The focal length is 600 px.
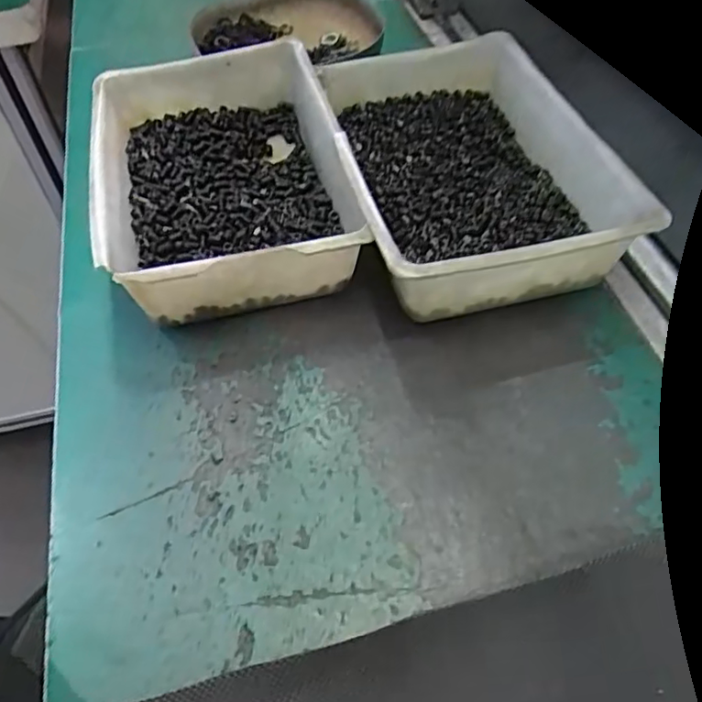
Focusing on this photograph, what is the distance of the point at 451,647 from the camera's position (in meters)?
0.220

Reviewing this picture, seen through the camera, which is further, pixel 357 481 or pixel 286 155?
pixel 286 155

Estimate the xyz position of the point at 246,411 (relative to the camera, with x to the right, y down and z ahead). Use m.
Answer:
(-0.051, 0.030, 0.296)

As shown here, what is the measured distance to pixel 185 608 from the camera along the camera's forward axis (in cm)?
24.3

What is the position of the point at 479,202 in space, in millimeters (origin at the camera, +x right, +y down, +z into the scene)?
(74, -85, 345)

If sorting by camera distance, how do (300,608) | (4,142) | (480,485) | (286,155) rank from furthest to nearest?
1. (4,142)
2. (286,155)
3. (480,485)
4. (300,608)

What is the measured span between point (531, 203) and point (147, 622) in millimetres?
284

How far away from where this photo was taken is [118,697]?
22.1 cm

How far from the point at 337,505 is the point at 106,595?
0.334 ft

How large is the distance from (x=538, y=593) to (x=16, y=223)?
2.410 ft

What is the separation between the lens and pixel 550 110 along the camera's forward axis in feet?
1.230

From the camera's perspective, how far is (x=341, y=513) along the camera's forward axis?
0.262 m

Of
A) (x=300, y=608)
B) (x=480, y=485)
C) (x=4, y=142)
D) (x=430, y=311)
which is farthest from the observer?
(x=4, y=142)

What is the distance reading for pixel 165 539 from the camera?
260 mm

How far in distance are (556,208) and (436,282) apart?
0.099 meters

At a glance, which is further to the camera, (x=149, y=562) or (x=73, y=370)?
(x=73, y=370)

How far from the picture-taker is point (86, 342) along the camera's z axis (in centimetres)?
32.5

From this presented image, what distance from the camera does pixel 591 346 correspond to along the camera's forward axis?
304mm

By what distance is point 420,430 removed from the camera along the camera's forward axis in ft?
0.934

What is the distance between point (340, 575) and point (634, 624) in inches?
4.45

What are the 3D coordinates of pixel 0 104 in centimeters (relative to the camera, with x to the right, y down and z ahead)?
(-36.8, -25.9, 63.1)

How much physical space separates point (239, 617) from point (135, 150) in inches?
11.38

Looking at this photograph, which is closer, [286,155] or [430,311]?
[430,311]
